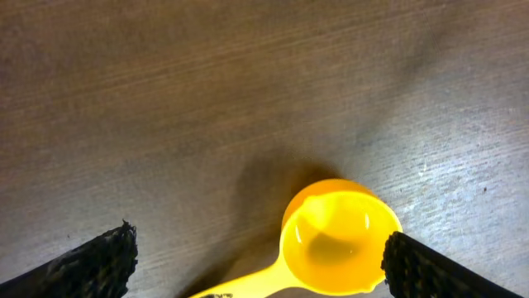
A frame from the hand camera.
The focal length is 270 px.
Q1. What's the distance from the claw tips to the yellow scoop? Give it in centimeters. Number only.
A1. 9.1

